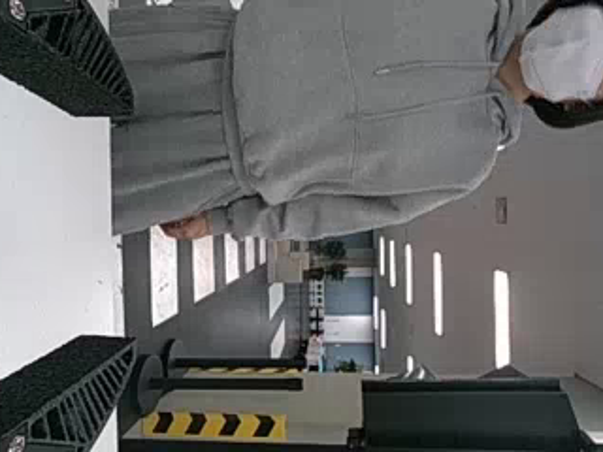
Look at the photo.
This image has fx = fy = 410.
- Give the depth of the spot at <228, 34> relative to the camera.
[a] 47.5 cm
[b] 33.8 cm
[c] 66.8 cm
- c
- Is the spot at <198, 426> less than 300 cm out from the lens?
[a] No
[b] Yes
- b
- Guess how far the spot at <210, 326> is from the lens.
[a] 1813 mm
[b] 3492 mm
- b
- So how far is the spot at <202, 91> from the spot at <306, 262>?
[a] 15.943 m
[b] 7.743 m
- b
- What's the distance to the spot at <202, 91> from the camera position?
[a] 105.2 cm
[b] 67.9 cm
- b
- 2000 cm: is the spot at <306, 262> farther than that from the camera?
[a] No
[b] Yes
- a
